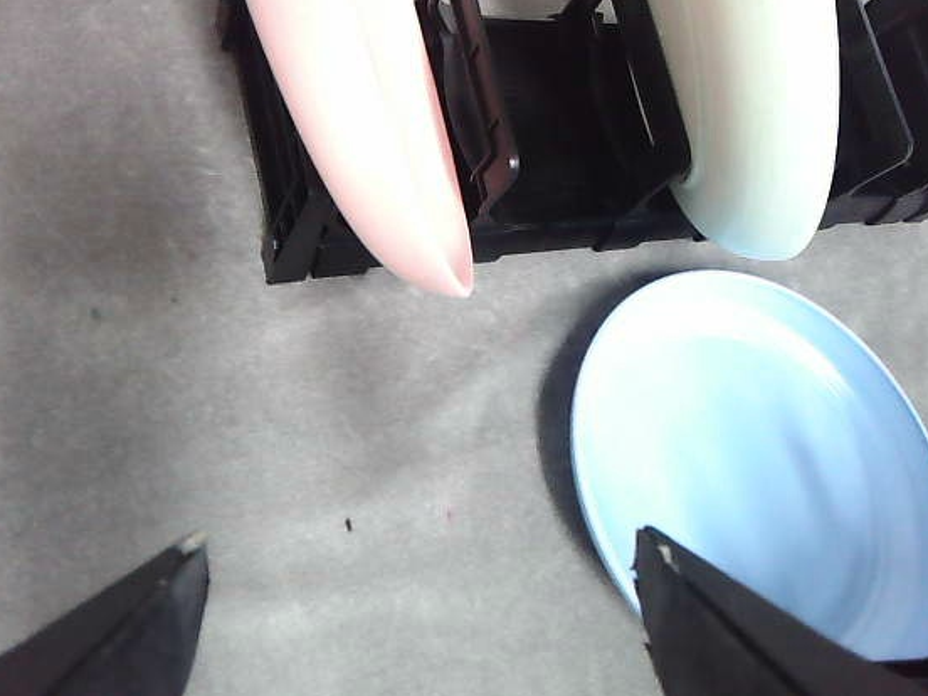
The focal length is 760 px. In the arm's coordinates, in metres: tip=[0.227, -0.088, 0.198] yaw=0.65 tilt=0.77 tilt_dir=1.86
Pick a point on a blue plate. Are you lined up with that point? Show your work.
Blue plate: at (764, 454)
Spot straight below the gripper: (273, 609)
Error right in the picture ≈ 0.234 m
Error up in the picture ≈ 0.075 m
Picture right, in the arm's axes = (cos(yaw), sin(yaw)) = (cos(0.65), sin(0.65)) = (0.796, 0.605)
Picture up, in the arm's axes = (-sin(yaw), cos(yaw)) = (-0.605, 0.796)
Move = error right × picture right + error up × picture up = 0.234 × (0.796, 0.605) + 0.075 × (-0.605, 0.796) = (0.141, 0.201) m
New position = tip + move = (0.227, -0.088) + (0.141, 0.201) = (0.368, 0.113) m
Length of the move = √(0.141² + 0.201²) = 0.246 m
Lined up (within 0.02 m)? 0.246 ≥ 0.02, so no
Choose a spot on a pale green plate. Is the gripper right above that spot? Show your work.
Pale green plate: at (755, 103)
Spot straight below the gripper: (273, 609)
Error right in the picture ≈ 0.118 m
Error up in the picture ≈ 0.142 m
Picture right, in the arm's axes = (cos(yaw), sin(yaw)) = (cos(0.65), sin(0.65)) = (0.796, 0.605)
Picture up, in the arm's axes = (-sin(yaw), cos(yaw)) = (-0.605, 0.796)
Move = error right × picture right + error up × picture up = 0.118 × (0.796, 0.605) + 0.142 × (-0.605, 0.796) = (0.008, 0.184) m
New position = tip + move = (0.227, -0.088) + (0.008, 0.184) = (0.235, 0.096) m
Length of the move = √(0.008² + 0.184²) = 0.184 m
Lined up (within 0.02 m)? 0.184 ≥ 0.02, so no
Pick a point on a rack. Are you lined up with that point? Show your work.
Rack: at (545, 135)
Spot straight below the gripper: (273, 609)
Error right in the picture ≈ 0.112 m
Error up in the picture ≈ 0.215 m
Picture right, in the arm's axes = (cos(yaw), sin(yaw)) = (cos(0.65), sin(0.65)) = (0.796, 0.605)
Picture up, in the arm's axes = (-sin(yaw), cos(yaw)) = (-0.605, 0.796)
Move = error right × picture right + error up × picture up = 0.112 × (0.796, 0.605) + 0.215 × (-0.605, 0.796) = (-0.041, 0.239) m
New position = tip + move = (0.227, -0.088) + (-0.041, 0.239) = (0.186, 0.151) m
Length of the move = √((-0.041)² + 0.239²) = 0.242 m
Lined up (within 0.02 m)? 0.242 ≥ 0.02, so no
